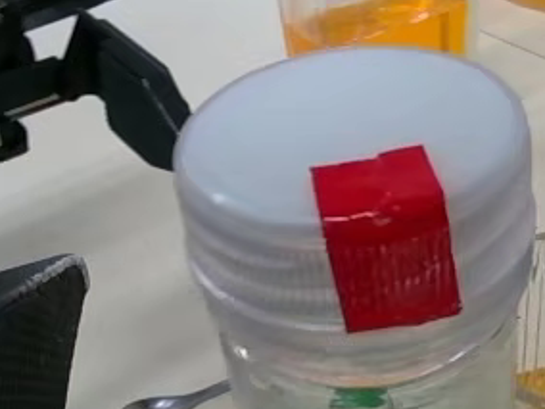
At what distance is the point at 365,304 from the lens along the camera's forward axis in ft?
0.23

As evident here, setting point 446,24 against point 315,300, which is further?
point 446,24

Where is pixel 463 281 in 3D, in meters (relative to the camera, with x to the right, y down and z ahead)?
(0.018, 0.007, 0.073)

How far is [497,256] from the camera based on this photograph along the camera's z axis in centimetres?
7.5

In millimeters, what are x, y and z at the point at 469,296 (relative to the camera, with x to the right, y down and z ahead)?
(19, 9, 75)

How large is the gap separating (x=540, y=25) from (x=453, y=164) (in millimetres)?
499

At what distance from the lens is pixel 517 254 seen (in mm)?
79

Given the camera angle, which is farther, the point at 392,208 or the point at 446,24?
the point at 446,24

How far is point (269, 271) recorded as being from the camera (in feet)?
0.23

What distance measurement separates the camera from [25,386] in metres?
0.08

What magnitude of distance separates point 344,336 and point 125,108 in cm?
17.4

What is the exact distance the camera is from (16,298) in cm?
7.7

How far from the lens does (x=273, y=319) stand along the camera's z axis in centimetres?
7.4

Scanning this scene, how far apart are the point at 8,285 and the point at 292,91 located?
0.123 ft

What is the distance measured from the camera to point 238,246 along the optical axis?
71 mm

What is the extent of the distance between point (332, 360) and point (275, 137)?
0.077 ft

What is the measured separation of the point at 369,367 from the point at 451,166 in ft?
0.07

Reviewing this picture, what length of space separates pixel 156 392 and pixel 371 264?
255 millimetres

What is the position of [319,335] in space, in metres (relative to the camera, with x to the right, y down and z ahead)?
(0.004, 0.013, 0.073)

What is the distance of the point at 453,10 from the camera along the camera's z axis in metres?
0.39
